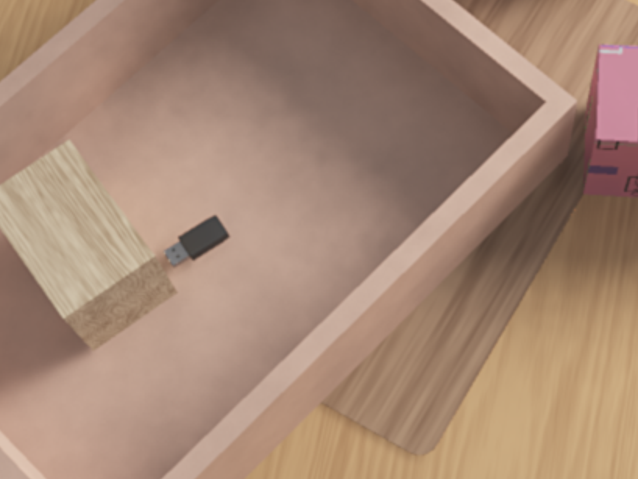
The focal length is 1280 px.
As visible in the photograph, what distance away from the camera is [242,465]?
2.415 feet

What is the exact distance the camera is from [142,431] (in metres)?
0.773

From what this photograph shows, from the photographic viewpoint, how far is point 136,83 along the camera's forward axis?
86.2cm

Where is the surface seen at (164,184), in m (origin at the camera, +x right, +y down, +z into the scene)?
(-0.098, -0.035, 0.832)

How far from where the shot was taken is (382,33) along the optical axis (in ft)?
2.815

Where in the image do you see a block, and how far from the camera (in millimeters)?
(78, 245), 752 millimeters

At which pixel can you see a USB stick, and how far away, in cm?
[197, 241], 80.5 cm

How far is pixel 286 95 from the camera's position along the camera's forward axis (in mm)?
847

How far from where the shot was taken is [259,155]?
2.734ft

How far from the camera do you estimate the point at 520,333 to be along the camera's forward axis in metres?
0.776

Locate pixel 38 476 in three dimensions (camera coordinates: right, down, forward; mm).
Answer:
(-159, 135, 741)

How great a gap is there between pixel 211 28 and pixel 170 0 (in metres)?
0.043

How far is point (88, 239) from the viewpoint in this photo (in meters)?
0.753
